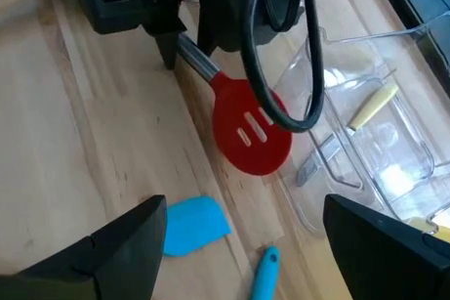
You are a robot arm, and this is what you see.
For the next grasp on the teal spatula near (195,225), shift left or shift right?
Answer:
Left
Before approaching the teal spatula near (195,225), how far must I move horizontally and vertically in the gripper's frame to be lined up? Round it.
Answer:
Left 1 inch, down 4 inches
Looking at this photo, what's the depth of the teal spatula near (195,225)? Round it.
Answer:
10 inches
